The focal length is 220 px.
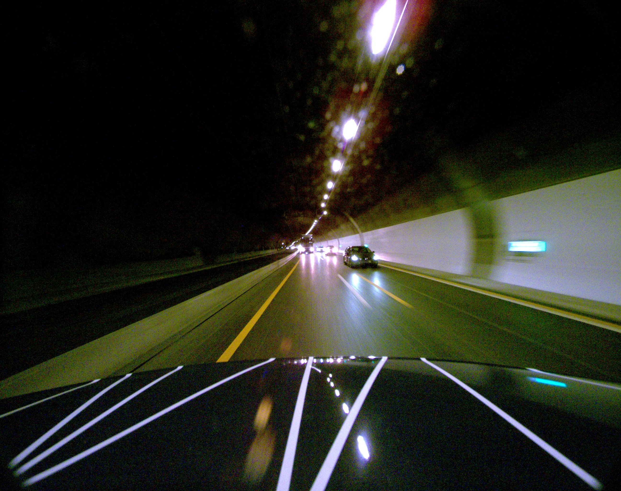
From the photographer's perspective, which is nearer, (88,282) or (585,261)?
(585,261)

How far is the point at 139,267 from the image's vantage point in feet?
40.4

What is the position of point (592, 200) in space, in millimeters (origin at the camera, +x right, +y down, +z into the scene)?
(6770, -1155, 5264)

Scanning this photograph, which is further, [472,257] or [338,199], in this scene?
[338,199]

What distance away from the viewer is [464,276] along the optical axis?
9645 mm

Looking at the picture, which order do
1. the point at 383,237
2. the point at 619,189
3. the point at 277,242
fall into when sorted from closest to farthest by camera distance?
the point at 619,189 < the point at 383,237 < the point at 277,242

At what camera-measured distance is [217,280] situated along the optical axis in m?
11.4

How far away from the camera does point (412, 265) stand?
1455 cm

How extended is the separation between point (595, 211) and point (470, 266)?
4522 mm

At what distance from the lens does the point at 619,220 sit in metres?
4.89

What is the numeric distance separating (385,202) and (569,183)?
1100 centimetres

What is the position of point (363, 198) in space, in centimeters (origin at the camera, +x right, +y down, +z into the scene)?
(456, -439, 1929)

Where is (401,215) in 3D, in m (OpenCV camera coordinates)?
(6.37, -2.28, 15.43)

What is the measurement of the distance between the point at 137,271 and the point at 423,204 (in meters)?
16.4

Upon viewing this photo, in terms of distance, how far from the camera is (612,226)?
5.00 m

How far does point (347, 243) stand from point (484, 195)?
1268 inches

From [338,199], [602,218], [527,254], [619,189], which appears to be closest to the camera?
[619,189]

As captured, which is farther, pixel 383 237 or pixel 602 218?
pixel 383 237

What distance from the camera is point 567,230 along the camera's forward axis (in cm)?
590

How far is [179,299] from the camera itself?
24.3 feet

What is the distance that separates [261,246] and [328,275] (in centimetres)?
3461

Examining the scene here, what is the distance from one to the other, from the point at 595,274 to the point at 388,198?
10918 mm

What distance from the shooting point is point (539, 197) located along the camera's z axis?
6.39 meters
